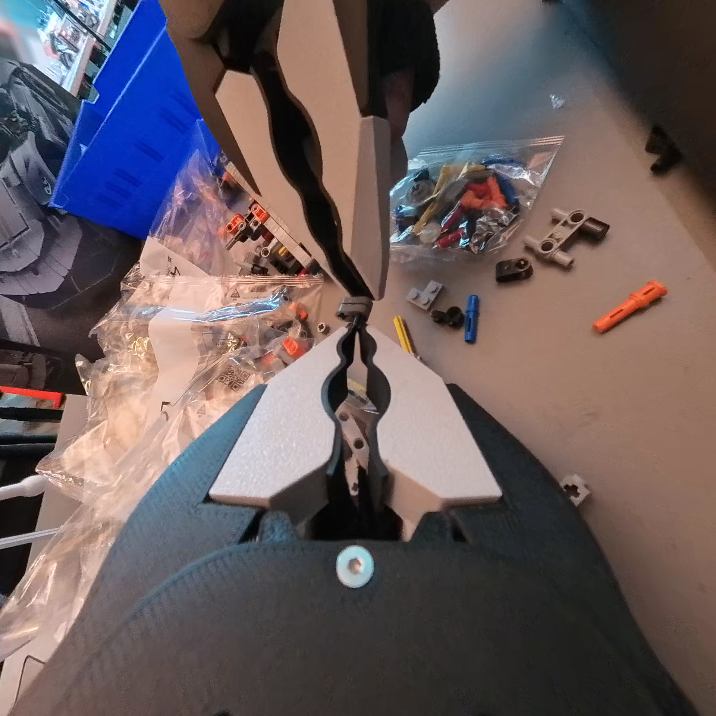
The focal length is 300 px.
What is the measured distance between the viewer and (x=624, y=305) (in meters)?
0.12

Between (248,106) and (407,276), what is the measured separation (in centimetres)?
10.8

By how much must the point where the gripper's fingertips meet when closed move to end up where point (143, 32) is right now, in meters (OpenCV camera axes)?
(-0.266, -0.387, 0.220)

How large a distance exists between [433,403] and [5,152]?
55.4cm

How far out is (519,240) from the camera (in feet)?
0.49

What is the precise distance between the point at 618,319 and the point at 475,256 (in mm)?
70

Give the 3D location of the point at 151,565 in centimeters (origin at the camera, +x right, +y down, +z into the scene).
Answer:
(-3.6, 3.6, 5.3)

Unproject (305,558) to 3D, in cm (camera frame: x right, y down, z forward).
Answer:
(-0.9, 3.3, 5.0)

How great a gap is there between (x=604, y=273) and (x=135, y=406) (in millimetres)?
344

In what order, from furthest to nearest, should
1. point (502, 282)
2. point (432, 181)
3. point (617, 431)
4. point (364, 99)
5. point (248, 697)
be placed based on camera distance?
1. point (432, 181)
2. point (502, 282)
3. point (617, 431)
4. point (364, 99)
5. point (248, 697)

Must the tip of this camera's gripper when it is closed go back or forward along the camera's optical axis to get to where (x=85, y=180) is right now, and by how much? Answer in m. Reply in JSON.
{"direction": "forward", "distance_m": 0.175}

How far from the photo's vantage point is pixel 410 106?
11.6 centimetres

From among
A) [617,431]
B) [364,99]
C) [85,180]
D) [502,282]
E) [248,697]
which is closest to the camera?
[248,697]

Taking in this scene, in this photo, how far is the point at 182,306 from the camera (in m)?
0.24

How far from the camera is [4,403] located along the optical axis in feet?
7.01

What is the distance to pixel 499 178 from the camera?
0.16 metres

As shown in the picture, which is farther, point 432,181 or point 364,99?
point 432,181

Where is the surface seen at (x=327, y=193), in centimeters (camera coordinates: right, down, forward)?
(-1.2, -6.3, 11.4)

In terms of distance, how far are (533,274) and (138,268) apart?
377 mm

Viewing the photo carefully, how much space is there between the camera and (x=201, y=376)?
0.22m

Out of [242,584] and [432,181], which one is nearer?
[242,584]

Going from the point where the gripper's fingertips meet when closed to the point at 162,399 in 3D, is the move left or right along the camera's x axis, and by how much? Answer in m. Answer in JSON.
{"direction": "left", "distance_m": 0.152}

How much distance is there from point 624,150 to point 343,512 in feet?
0.69

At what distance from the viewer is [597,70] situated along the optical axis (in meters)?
0.15

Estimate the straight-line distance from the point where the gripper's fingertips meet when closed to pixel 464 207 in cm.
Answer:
8.9

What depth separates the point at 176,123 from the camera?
29.6cm

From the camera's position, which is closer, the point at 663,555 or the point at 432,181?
the point at 663,555
